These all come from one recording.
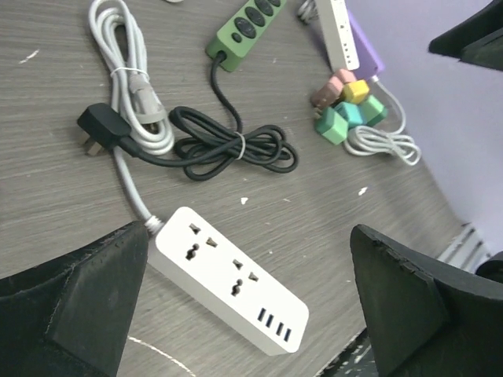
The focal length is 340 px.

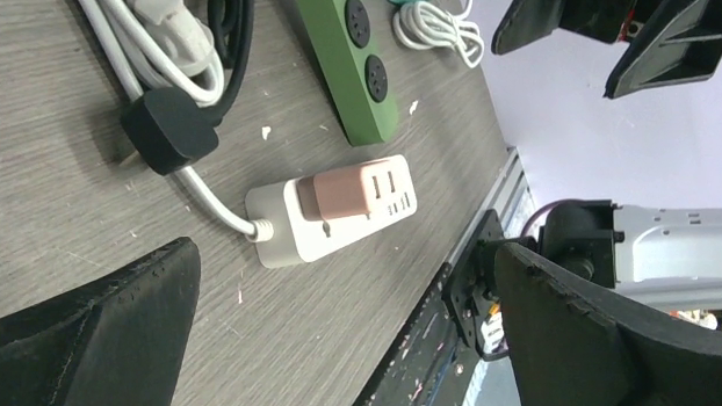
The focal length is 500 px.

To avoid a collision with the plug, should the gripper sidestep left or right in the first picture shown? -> right
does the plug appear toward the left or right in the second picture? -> left
